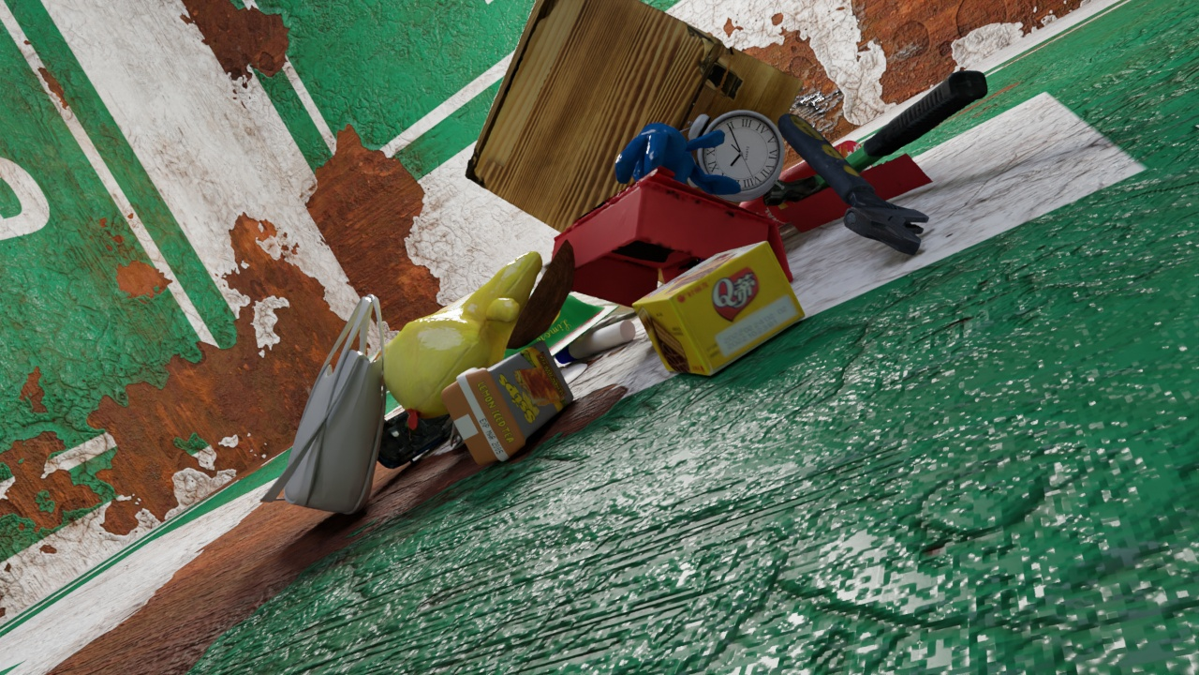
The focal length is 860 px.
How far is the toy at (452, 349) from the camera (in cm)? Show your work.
Edge pixels: (392, 396), (541, 257)
Real size: about 19.4 cm
Apparent size = sqrt((541 - 392)^2 + (396 - 257)^2) = 204 px
Depth = focal length * real size / apparent size = 860 * 19.4 / 204 = 81.8 cm
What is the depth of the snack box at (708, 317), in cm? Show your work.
Edge pixels: (655, 349), (784, 273)
Real size: about 11.0 cm
Apparent size = sqrt((784 - 655)^2 + (349 - 273)^2) = 150 px
Depth = focal length * real size / apparent size = 860 * 11.0 / 150 = 63.1 cm
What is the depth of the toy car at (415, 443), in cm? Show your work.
Edge pixels: (377, 460), (451, 421)
Real size: about 9.3 cm
Apparent size = sqrt((451 - 377)^2 + (460 - 421)^2) = 84 px
Depth = focal length * real size / apparent size = 860 * 9.3 / 84 = 95.2 cm
